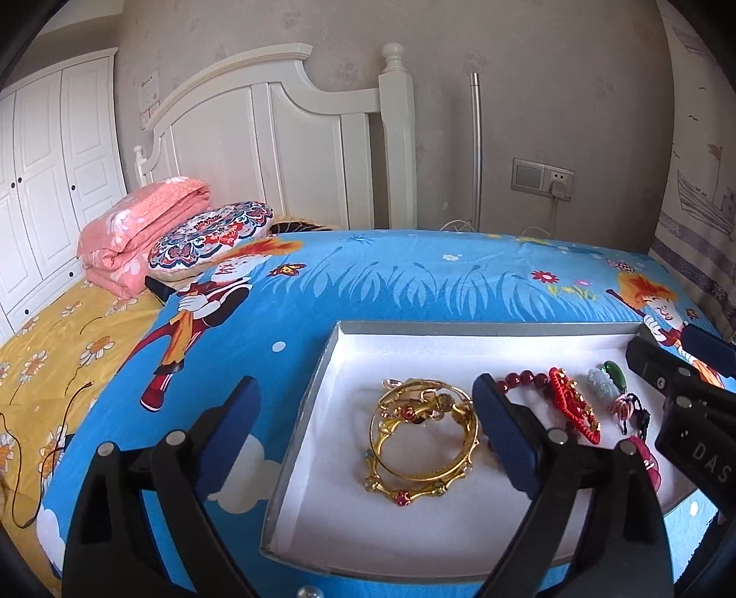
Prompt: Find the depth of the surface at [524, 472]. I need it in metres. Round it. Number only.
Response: 0.06

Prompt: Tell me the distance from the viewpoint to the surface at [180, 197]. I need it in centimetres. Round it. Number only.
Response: 86

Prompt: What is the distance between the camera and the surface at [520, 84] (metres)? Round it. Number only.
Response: 0.48

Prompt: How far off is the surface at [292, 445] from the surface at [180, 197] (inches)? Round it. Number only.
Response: 44

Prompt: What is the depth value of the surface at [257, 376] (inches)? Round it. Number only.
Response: 9

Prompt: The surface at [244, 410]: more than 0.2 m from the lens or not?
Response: no

